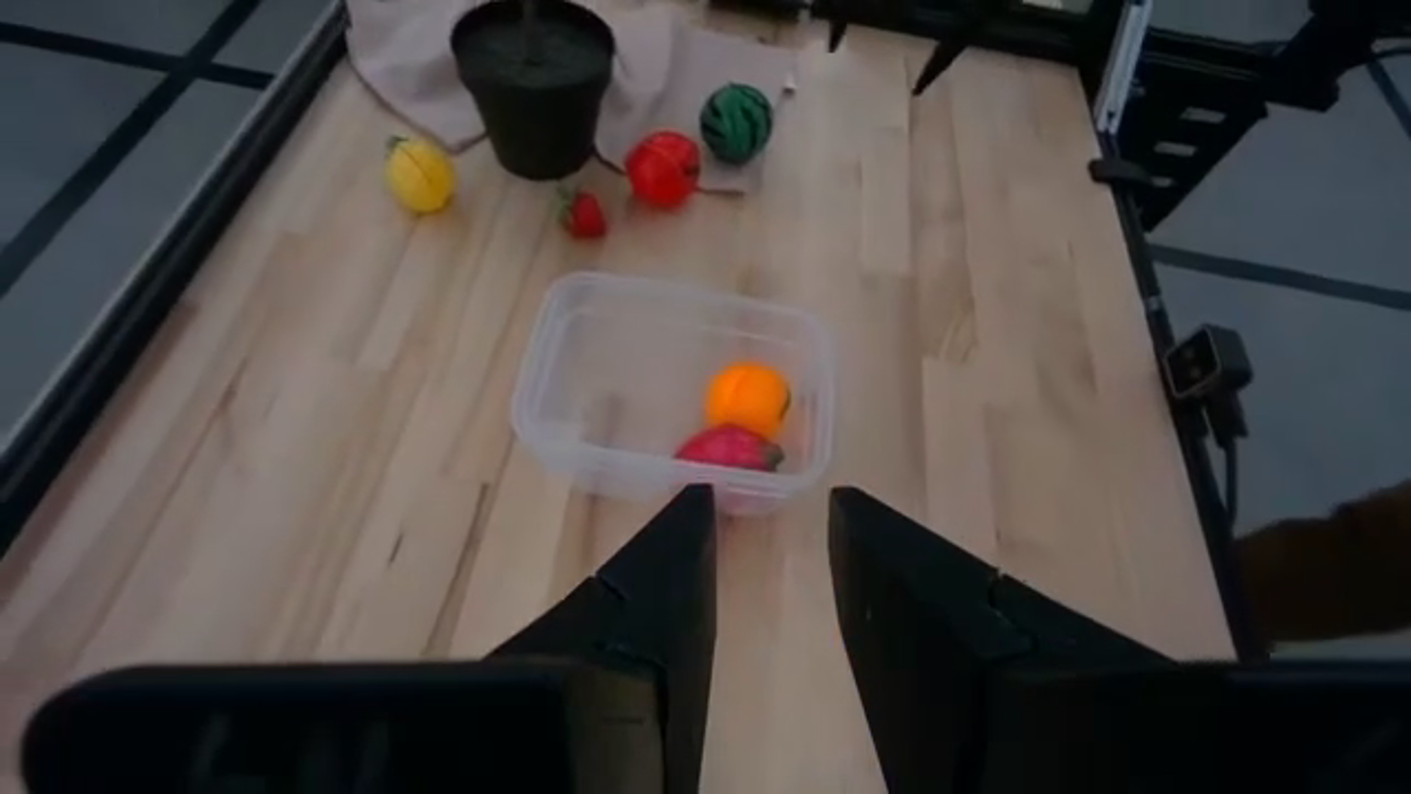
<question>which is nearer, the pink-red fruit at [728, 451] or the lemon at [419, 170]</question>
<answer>pink-red fruit</answer>
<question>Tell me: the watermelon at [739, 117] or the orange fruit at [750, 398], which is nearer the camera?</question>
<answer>orange fruit</answer>
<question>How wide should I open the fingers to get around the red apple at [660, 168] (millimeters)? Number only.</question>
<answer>55</answer>
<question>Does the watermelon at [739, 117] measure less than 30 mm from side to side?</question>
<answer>no</answer>
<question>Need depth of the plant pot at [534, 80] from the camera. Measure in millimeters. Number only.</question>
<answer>523</answer>
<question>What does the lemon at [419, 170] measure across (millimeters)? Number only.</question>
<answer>49</answer>
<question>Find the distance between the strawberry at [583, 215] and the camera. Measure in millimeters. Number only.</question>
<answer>547</answer>
